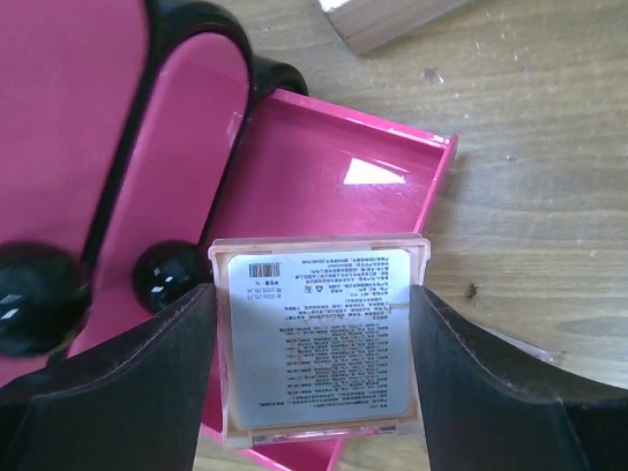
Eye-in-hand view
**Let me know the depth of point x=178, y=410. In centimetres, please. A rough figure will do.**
11 cm

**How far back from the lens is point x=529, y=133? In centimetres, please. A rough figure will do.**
21 cm

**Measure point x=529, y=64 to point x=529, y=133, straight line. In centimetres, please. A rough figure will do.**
3 cm

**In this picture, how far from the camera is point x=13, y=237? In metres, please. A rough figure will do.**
0.12 m

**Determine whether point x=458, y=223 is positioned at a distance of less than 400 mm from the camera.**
yes

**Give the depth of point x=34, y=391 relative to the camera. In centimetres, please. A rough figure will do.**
7 cm

